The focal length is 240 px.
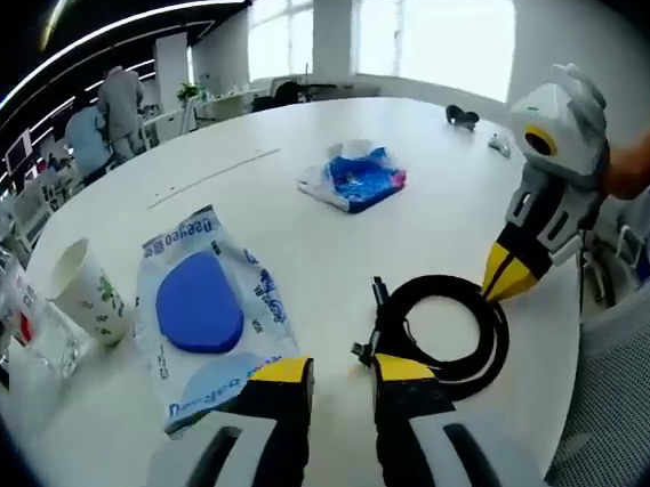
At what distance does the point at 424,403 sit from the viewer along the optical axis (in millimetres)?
64

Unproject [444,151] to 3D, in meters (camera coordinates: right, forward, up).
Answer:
(0.281, 0.495, 0.223)

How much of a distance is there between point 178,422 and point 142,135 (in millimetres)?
2986

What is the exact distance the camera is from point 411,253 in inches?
8.96

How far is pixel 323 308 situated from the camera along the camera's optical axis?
0.601 feet

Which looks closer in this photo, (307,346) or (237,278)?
(307,346)

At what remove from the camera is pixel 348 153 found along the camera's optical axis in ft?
1.043

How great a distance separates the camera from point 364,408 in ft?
0.400

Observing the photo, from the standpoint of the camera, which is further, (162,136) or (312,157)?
(162,136)

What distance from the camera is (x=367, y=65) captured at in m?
2.115

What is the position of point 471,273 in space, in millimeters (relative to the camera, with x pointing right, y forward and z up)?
(142, 204, -27)

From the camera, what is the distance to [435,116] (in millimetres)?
913

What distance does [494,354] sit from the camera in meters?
0.137

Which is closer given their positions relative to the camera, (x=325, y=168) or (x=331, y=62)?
(x=325, y=168)

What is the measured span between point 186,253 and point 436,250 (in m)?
0.257

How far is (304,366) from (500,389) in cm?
14.4

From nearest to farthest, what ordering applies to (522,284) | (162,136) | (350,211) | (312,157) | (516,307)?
(522,284) → (516,307) → (350,211) → (312,157) → (162,136)

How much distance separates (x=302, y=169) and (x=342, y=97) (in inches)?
89.01

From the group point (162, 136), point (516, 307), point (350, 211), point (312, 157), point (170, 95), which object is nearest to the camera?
point (516, 307)

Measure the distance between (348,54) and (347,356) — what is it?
2.950 metres

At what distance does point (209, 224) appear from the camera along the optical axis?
252mm

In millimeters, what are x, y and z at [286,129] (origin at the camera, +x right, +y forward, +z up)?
(-111, 626, 323)

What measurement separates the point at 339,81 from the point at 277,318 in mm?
2965
